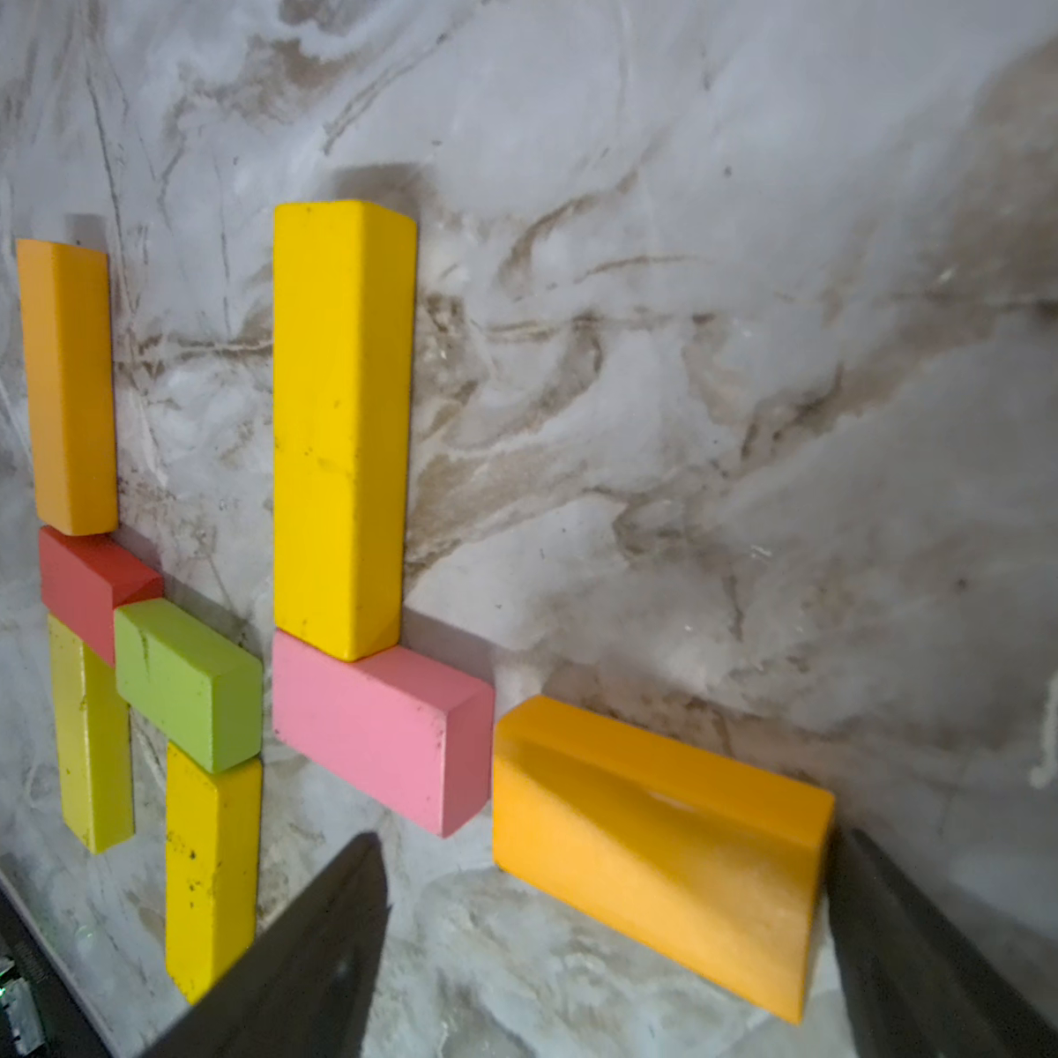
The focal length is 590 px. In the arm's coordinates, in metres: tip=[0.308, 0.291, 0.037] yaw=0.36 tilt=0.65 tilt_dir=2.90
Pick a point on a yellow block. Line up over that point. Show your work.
Yellow block: at (678, 843)
Where the gripper would land: (628, 848)
Gap right in the image ≈ 0.009 m
Gap up in the image ≈ 0.004 m
Image right, in the arm's axes = (cos(yaw), sin(yaw)) = (cos(0.36), sin(0.36)) = (0.936, 0.352)
Image up, in the arm's axes = (-sin(yaw), cos(yaw)) = (-0.352, 0.936)
Move = gap right * image right + gap up * image up = 0.009 * (0.936, 0.352) + 0.004 * (-0.352, 0.936) = (0.007, 0.007) m
New position = tip + move = (0.308, 0.291) + (0.007, 0.007) = (0.315, 0.298) m
Length of the move = sqrt(0.007^2 + 0.007^2) = 0.010 m
Lined up before the move (within 0.02 m)? 0.010 < 0.02, so yes
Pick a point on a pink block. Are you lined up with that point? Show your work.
Pink block: at (390, 718)
Where the gripper would land: (628, 848)
Gap right in the image ≈ -0.058 m
Gap up in the image ≈ 0.008 m
Image right, in the arm's axes = (cos(yaw), sin(yaw)) = (cos(0.36), sin(0.36)) = (0.936, 0.352)
Image up, in the arm's axes = (-sin(yaw), cos(yaw)) = (-0.352, 0.936)
Move = gap right * image right + gap up * image up = -0.058 * (0.936, 0.352) + 0.008 * (-0.352, 0.936) = (-0.057, -0.013) m
New position = tip + move = (0.308, 0.291) + (-0.057, -0.013) = (0.251, 0.278) m
Length of the move = sqrt((-0.057)^2 + (-0.013)^2) = 0.058 m
Lined up (within 0.02 m)? 0.058 >= 0.02, so no
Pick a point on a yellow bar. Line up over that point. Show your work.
Yellow bar: at (61, 273)
Where the gripper would land: (628, 848)
Gap right in the image ≈ -0.204 m
Gap up in the image ≈ 0.112 m
Image right, in the arm's axes = (cos(yaw), sin(yaw)) = (cos(0.36), sin(0.36)) = (0.936, 0.352)
Image up, in the arm's axes = (-sin(yaw), cos(yaw)) = (-0.352, 0.936)
Move = gap right * image right + gap up * image up = -0.204 * (0.936, 0.352) + 0.112 * (-0.352, 0.936) = (-0.230, 0.033) m
New position = tip + move = (0.308, 0.291) + (-0.230, 0.033) = (0.078, 0.324) m
Length of the move = sqrt((-0.230)^2 + 0.033^2) = 0.232 m
Lined up before the move (within 0.02 m)? 0.232 >= 0.02, so no
